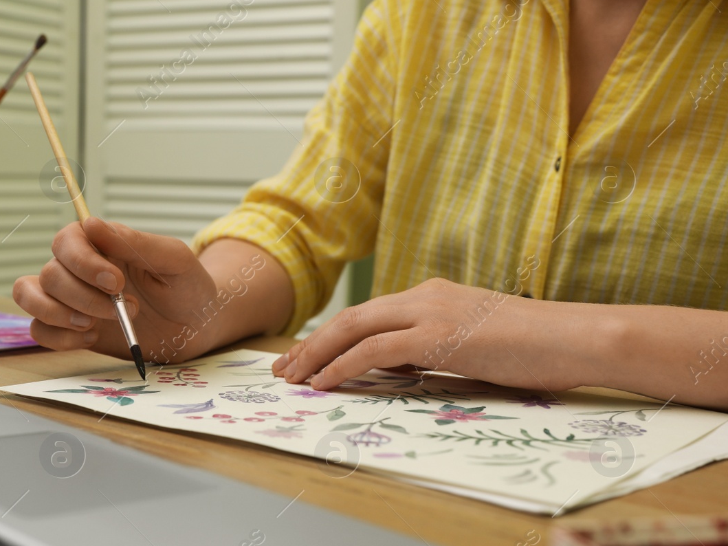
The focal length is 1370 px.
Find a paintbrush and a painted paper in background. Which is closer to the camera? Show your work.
Paintbrush: pixel (84, 214), depth ≈ 65.9 cm
Painted paper in background: pixel (401, 422), depth ≈ 55.7 cm
Comparison: 55.7 < 65.9
Closer to the camera: painted paper in background
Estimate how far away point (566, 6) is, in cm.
81.9
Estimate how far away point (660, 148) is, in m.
0.773
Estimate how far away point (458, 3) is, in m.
0.888
